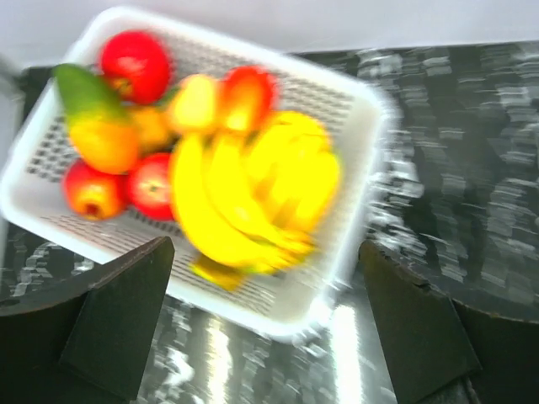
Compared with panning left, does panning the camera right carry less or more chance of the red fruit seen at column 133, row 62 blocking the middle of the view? less
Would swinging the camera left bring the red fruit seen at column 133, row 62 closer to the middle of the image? yes
